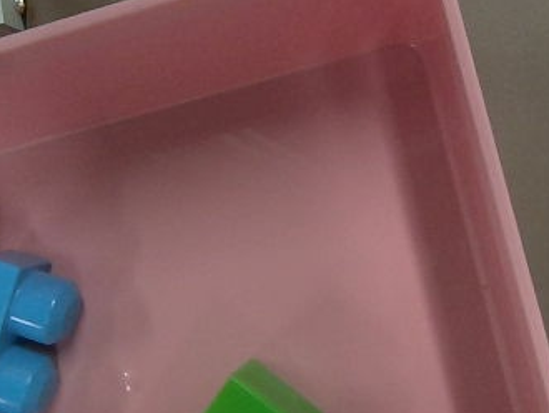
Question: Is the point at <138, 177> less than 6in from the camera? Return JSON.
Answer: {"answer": false}

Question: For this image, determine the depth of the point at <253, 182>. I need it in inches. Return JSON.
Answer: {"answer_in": 12.8}

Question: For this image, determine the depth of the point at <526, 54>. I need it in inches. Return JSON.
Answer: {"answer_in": 11.9}

